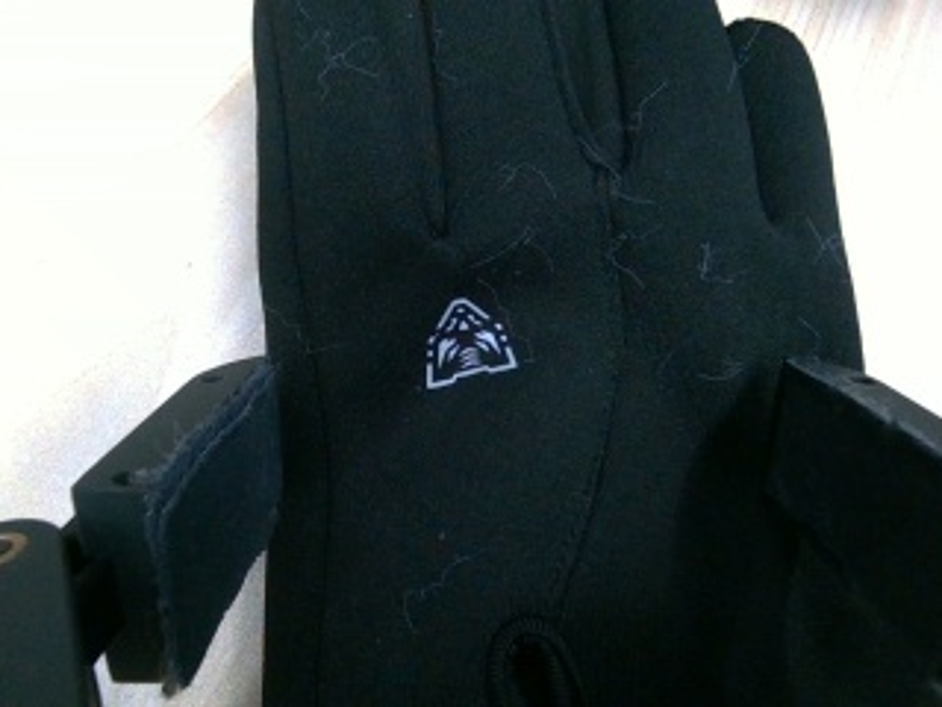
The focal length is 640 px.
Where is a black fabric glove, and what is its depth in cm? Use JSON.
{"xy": [551, 257], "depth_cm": 10.4}
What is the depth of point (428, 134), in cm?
11.4
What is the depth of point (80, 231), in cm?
12.5
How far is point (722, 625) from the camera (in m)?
0.089
